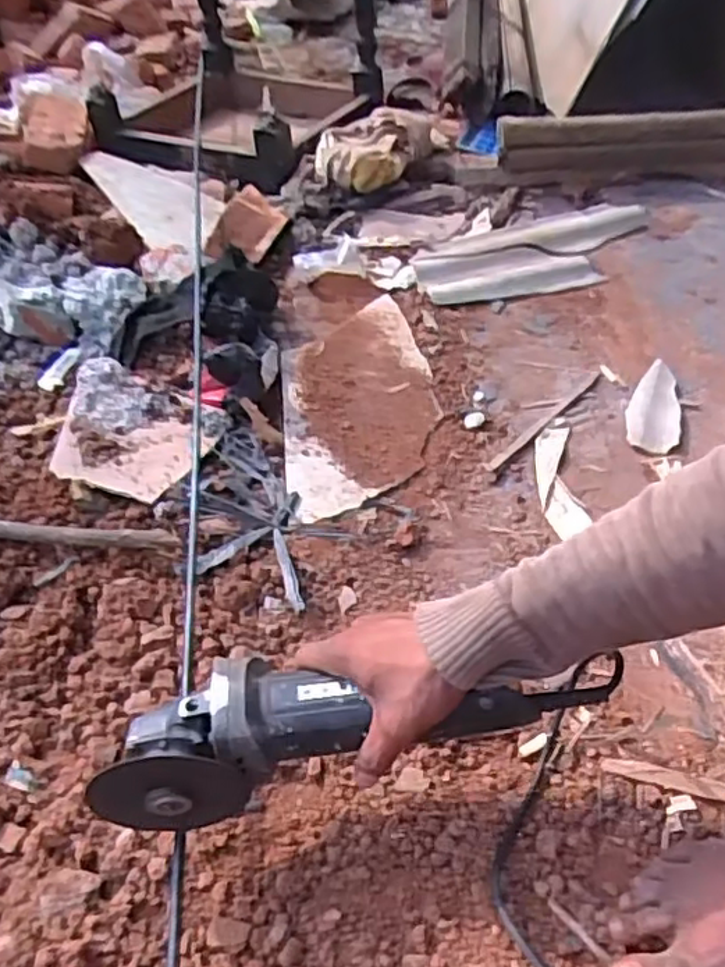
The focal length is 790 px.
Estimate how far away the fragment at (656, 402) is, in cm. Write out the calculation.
Opposite edges: (655, 360), (654, 457)
Physical size ~ 11.5 cm
Apparent size = sqrt((655 - 654)**2 + (457 - 360)**2) = 97 px
Distance from the camera = focal length * physical size / apparent size = 790 * 11.5 / 97 = 93.7 cm
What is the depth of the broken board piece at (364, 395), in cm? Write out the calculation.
Opposite edges: (366, 302), (365, 506)
Physical size ~ 24.3 cm
Apparent size = sqrt((366 - 365)**2 + (506 - 302)**2) = 204 px
Distance from the camera = focal length * physical size / apparent size = 790 * 24.3 / 204 = 94.1 cm
